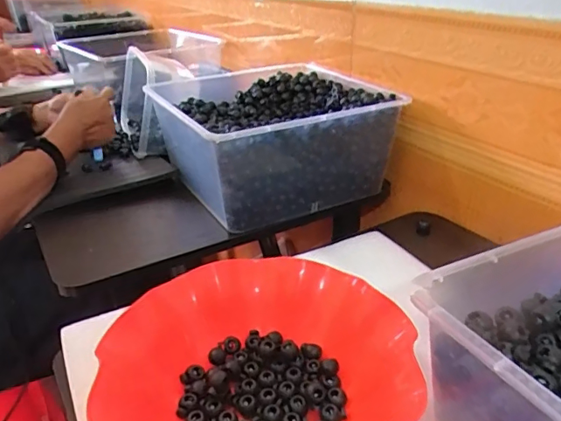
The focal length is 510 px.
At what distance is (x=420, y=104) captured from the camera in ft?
2.261

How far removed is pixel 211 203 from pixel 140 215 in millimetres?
133

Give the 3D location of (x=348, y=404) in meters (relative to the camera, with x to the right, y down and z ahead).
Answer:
(0.053, 0.151, 0.394)

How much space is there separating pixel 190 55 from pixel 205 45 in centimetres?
4.1

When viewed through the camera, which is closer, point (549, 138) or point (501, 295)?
point (501, 295)

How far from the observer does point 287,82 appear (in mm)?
827

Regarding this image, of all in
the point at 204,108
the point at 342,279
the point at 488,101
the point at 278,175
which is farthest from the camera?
the point at 204,108

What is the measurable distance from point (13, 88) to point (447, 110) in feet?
3.545

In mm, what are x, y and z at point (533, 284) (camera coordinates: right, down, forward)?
(174, 51, 349)

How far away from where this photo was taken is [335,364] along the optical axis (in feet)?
1.352

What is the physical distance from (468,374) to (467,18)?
0.458 m

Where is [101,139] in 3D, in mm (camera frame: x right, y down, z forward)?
(-301, -120, 853)

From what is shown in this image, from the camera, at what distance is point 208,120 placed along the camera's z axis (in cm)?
72.0

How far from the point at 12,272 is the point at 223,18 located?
0.732m

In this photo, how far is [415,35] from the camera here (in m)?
0.660

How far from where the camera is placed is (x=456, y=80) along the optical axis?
0.633 m

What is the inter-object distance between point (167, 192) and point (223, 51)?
0.409 m

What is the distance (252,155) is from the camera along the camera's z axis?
62.0 cm

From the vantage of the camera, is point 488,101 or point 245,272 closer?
point 245,272

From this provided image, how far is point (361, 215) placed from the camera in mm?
831

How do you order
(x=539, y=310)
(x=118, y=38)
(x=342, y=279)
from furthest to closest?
(x=118, y=38) → (x=342, y=279) → (x=539, y=310)

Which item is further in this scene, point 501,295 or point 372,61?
point 372,61

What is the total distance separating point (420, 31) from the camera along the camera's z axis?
2.141ft
